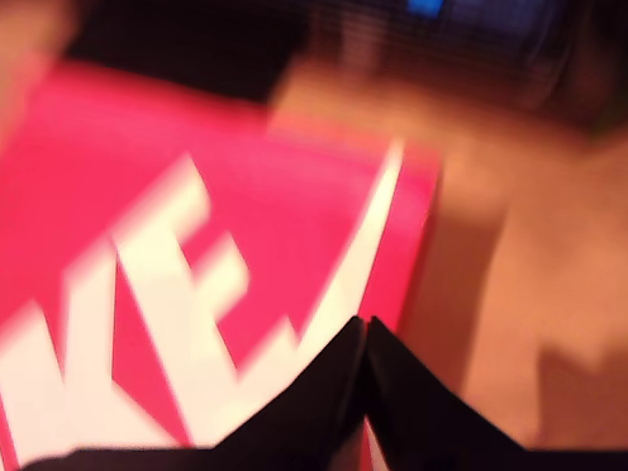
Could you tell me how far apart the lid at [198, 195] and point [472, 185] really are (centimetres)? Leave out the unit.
19.8

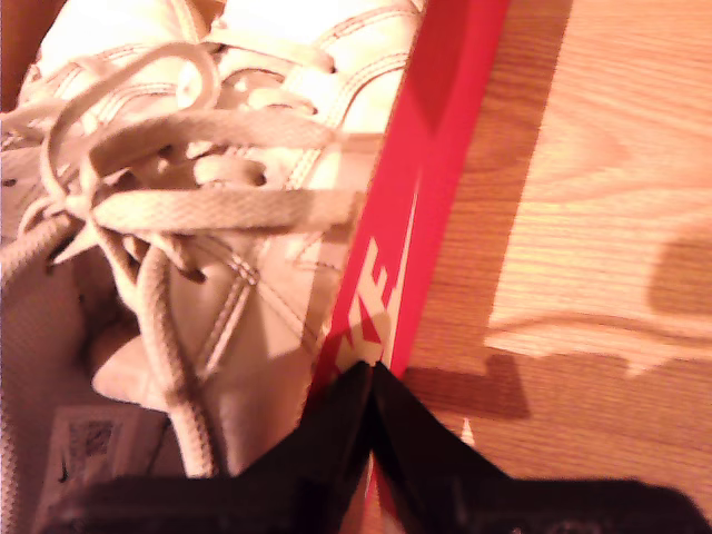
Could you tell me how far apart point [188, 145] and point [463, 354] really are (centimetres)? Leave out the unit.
12.8

